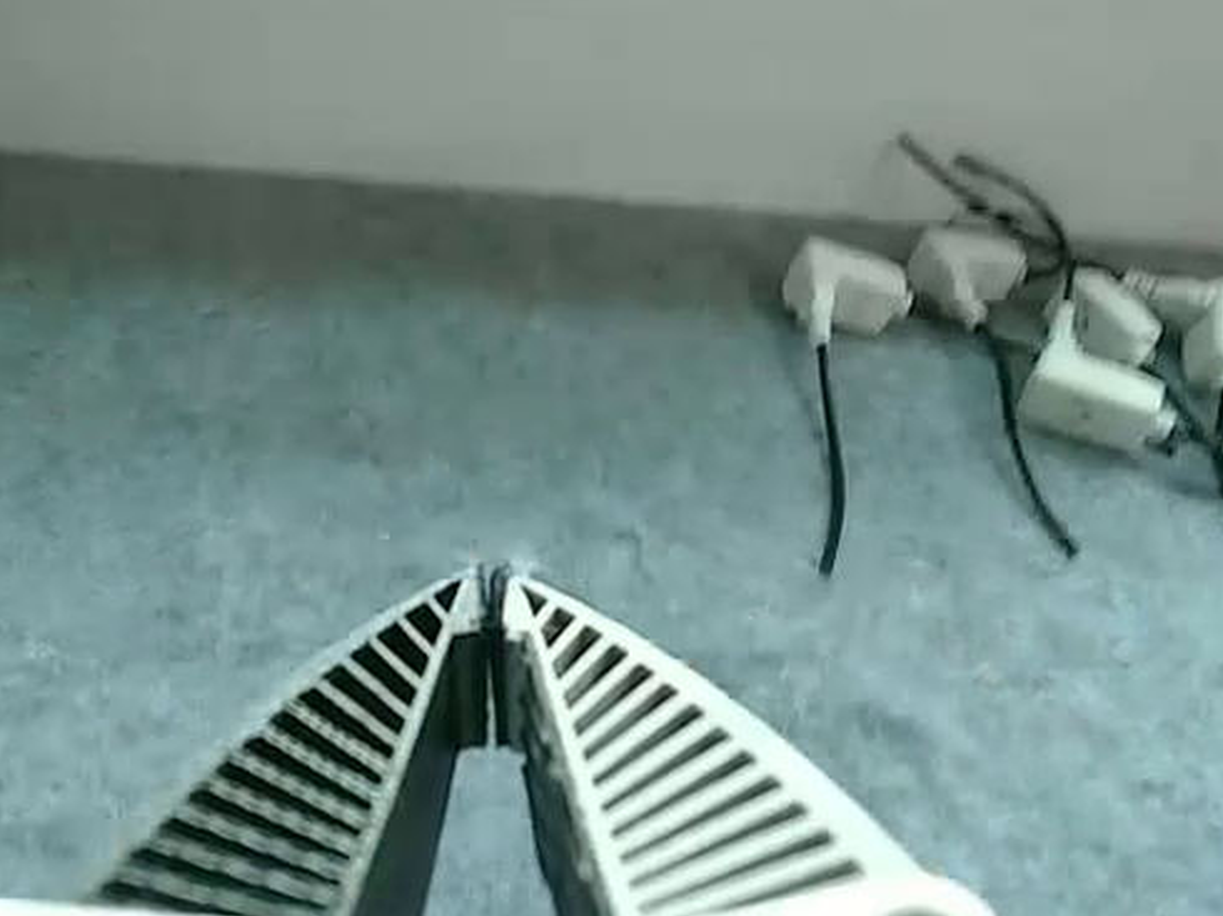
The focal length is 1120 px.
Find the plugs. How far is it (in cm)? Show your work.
Location: (1091, 398)
Opposite edges: (1036, 359), (1172, 422)
Apparent size = sqrt((1172 - 1036)**2 + (422 - 359)**2) = 150 px
True size ~ 5.9 cm
Distance from the camera = focal length * true size / apparent size = 1120 * 5.9 / 150 = 44.1 cm
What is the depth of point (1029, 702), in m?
0.352
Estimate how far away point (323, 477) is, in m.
0.376
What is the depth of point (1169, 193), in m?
0.609
